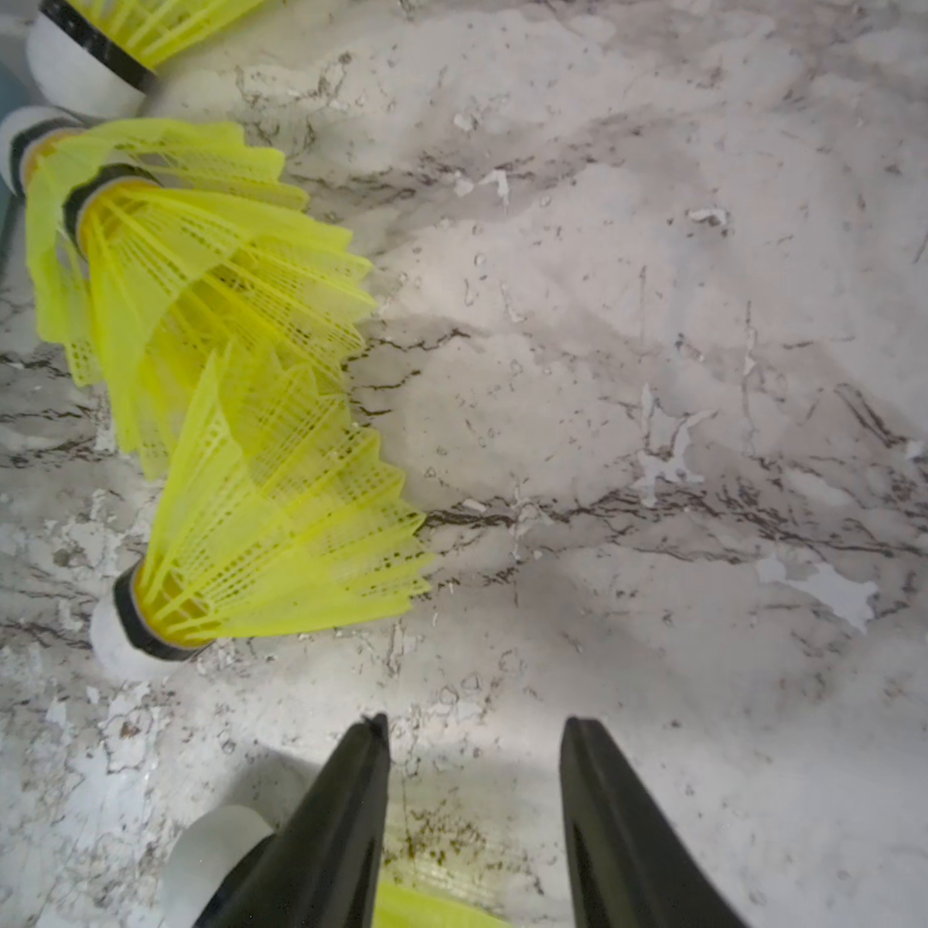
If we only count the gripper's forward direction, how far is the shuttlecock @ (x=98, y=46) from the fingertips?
around 98 millimetres
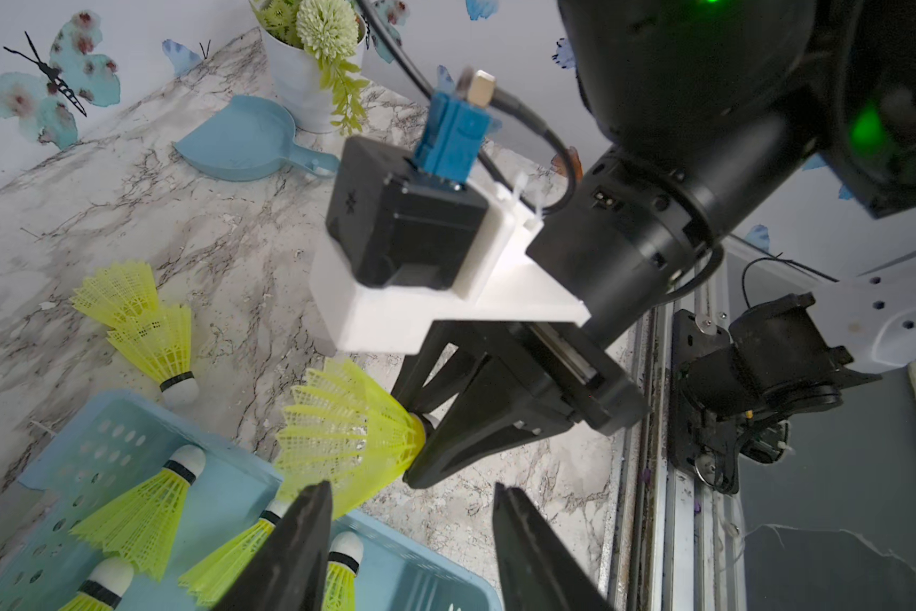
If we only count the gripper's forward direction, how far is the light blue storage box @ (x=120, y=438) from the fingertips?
around 121 millimetres
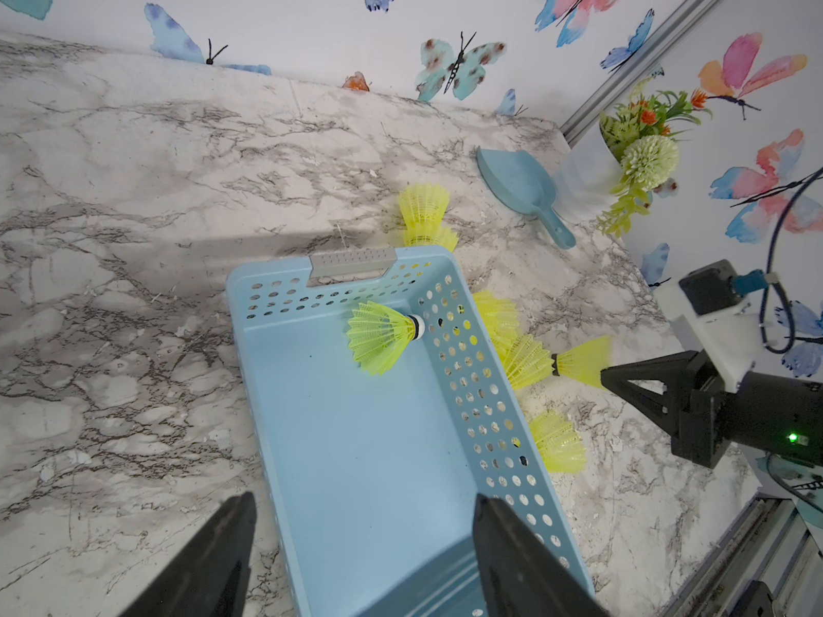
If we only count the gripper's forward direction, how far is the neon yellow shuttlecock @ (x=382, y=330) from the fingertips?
around 224 millimetres
